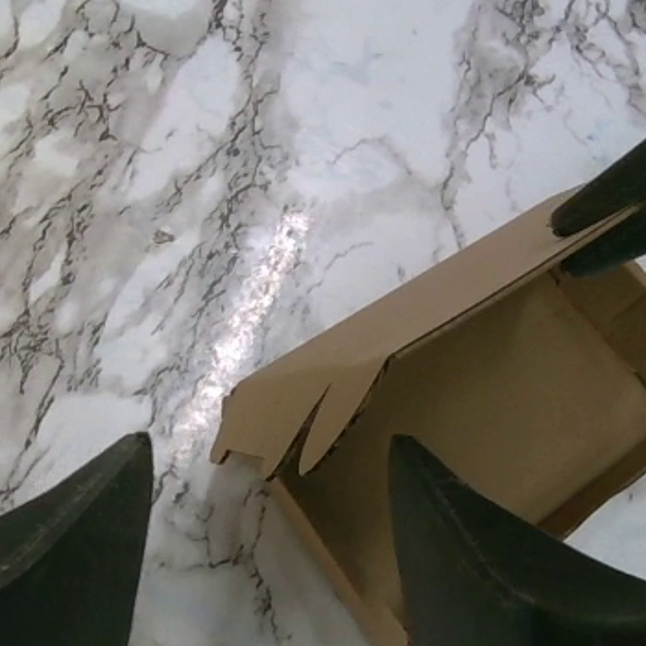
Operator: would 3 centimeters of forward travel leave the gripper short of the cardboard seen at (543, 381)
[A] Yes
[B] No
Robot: [A] Yes
